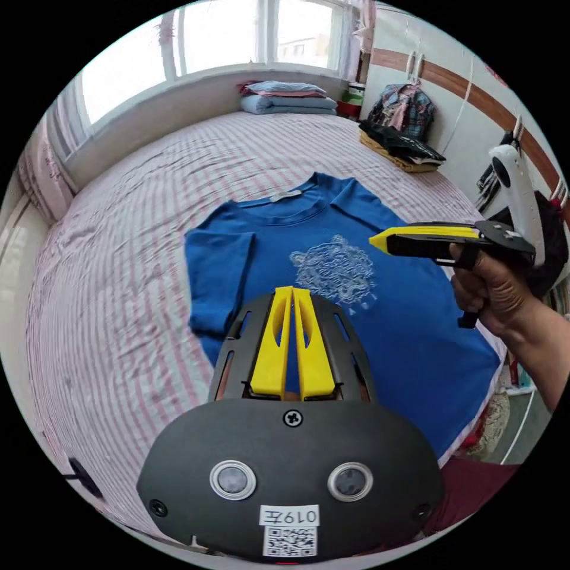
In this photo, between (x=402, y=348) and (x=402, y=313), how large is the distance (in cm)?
6.8

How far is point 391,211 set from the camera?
0.38 m

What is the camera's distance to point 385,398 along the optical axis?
21.5 cm

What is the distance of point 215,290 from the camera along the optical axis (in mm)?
288

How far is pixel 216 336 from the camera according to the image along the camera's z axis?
25.2 centimetres

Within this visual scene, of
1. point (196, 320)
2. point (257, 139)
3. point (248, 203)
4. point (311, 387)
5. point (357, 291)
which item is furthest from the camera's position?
point (257, 139)

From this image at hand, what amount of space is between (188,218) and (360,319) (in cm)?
47.2

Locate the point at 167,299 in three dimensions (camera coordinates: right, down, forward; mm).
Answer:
(-247, 22, 292)

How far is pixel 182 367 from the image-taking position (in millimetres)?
244

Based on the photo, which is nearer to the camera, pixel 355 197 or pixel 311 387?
pixel 311 387

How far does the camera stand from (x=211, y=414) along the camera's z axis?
4.6cm

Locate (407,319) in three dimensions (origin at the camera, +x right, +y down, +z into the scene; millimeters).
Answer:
(229, 57, 268)

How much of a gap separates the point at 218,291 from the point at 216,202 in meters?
0.27

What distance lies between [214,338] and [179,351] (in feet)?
0.29

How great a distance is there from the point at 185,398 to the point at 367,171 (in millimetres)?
824

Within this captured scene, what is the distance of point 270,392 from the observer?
6.1 centimetres

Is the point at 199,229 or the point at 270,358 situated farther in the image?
the point at 199,229

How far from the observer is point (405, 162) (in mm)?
485

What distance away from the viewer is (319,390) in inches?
2.39

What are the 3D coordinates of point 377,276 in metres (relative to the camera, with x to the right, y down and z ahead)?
(0.178, -0.024, 0.301)

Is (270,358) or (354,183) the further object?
(354,183)

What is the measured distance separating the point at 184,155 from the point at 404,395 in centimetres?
108.9

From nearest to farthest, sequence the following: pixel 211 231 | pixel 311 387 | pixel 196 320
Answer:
pixel 311 387 → pixel 196 320 → pixel 211 231
